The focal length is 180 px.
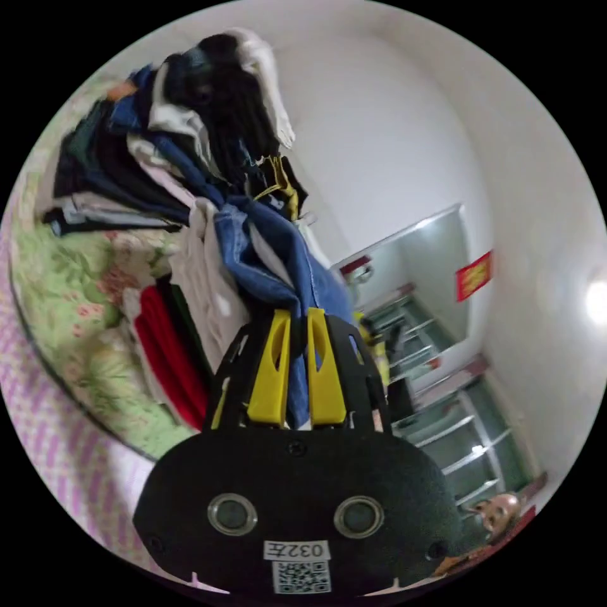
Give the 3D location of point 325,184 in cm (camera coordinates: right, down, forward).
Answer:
(16.8, -110.8, 134.9)

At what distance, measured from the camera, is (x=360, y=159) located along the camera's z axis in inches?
47.79

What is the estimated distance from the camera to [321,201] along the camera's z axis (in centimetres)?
142.8

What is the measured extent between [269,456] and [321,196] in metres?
1.73

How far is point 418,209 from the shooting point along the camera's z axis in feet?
4.78

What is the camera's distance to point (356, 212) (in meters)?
1.49

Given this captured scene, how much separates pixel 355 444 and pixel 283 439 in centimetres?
2.3

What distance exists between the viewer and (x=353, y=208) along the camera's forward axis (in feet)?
4.82

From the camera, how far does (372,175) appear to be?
1.29 meters

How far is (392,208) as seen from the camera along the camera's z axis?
146.2 centimetres

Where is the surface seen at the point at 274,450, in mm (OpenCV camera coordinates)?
(-10, 44, 45)

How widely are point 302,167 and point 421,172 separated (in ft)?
3.91

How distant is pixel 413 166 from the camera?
120.8cm

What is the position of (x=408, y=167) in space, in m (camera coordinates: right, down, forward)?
(0.993, -1.383, 1.218)

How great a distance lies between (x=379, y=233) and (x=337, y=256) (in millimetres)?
492

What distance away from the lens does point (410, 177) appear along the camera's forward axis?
127.9 cm
